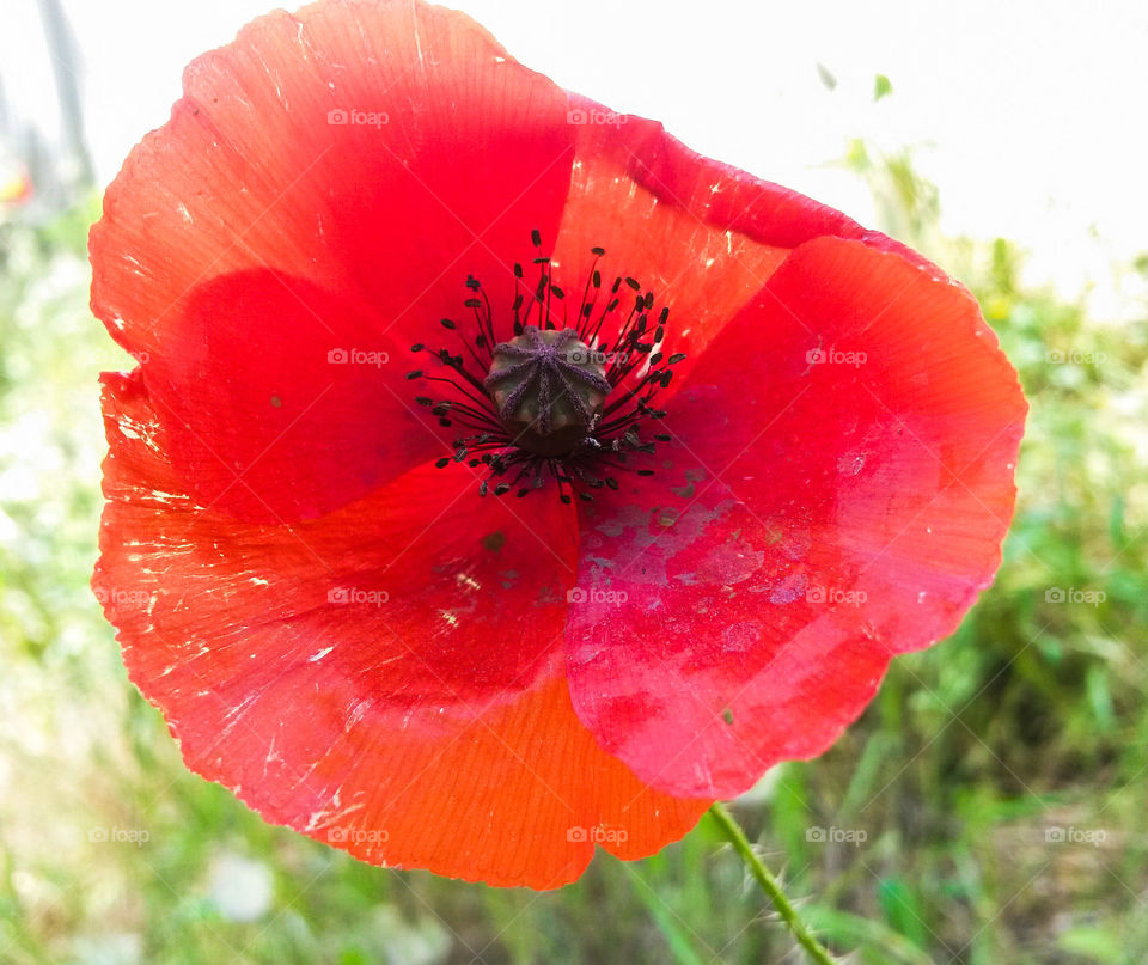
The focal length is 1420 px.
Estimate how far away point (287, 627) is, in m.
0.102
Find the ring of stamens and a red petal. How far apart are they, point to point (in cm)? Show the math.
Ring of stamens: at (553, 384), depth ~ 10.8 cm
Red petal: at (371, 666), depth ~ 10.2 cm
Gap across the image ~ 2.4 cm
Depth gap = 10.8 - 10.2 = 0.6 cm
Distance = sqrt(gap across the image**2 + depth gap**2) = sqrt(2.4**2 + 0.6**2) = 2.5 cm
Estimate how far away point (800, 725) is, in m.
0.089
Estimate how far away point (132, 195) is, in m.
0.101
